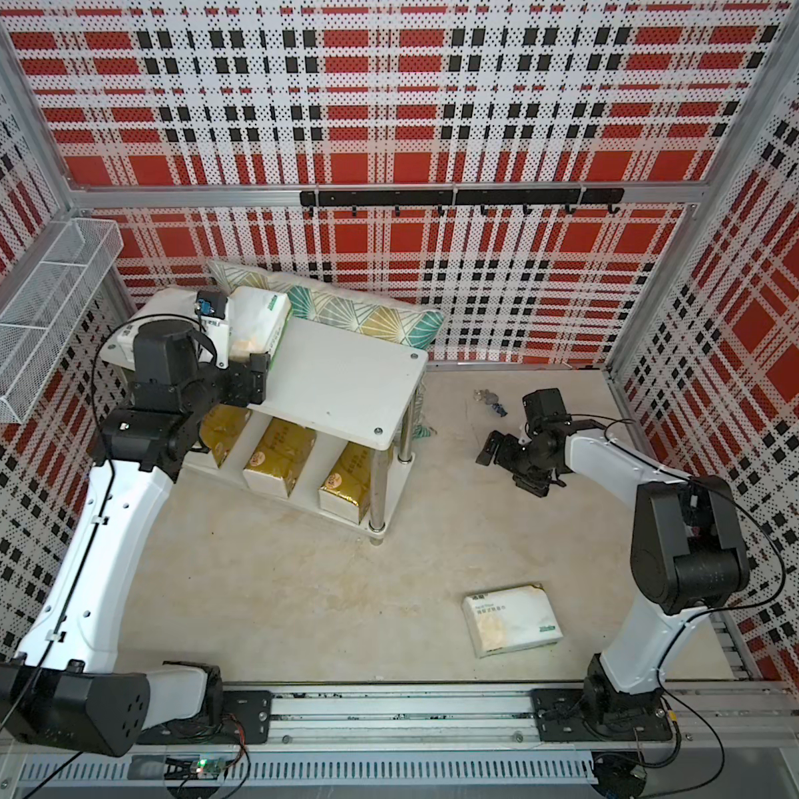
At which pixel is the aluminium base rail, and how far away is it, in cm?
(330, 740), 74.3 cm
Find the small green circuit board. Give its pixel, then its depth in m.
(204, 768), 0.701 m
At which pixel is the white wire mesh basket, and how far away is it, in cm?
(0, 379), 69.7 cm
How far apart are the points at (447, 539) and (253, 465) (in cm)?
39.7
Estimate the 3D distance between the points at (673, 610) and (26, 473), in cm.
94.7
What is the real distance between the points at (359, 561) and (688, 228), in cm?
90.8
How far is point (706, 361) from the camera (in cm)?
95.2
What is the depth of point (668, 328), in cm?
107.1
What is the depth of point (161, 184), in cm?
91.0
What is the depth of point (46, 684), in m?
0.434
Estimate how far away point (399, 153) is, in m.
0.876
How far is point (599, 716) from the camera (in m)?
0.673
